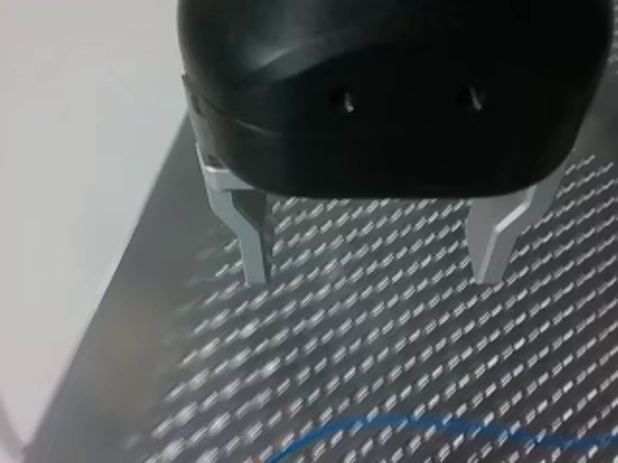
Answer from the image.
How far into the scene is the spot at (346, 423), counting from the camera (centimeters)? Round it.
36 centimeters.
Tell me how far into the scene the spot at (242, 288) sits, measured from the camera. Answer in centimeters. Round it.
39 centimeters.
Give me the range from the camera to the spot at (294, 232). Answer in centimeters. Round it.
42 centimeters.
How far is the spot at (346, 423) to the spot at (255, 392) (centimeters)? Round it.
6 centimeters.
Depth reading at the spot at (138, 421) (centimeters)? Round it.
33 centimeters.
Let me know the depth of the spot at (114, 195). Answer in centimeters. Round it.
40 centimeters.
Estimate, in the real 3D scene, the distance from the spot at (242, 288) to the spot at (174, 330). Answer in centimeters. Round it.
5 centimeters.
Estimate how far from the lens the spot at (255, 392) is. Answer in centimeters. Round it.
36 centimeters.
